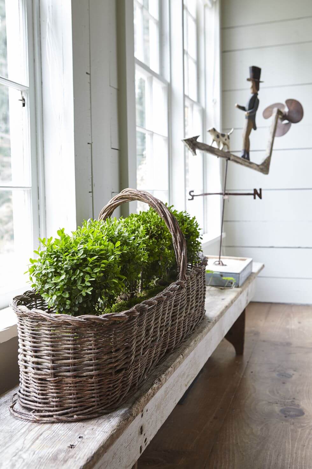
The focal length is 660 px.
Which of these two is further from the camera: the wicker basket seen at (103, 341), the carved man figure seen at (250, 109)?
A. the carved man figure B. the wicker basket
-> A.
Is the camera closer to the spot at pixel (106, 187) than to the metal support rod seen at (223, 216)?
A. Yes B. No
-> A.
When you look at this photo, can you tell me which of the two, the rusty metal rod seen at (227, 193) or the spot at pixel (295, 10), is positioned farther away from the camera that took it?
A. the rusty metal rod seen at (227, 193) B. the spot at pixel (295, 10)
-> B.
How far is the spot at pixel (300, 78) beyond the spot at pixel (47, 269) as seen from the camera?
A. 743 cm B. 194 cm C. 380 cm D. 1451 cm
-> B.
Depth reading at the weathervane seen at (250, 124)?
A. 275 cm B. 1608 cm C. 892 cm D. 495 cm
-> A.
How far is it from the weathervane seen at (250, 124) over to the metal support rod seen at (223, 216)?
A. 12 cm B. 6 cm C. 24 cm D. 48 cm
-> D.
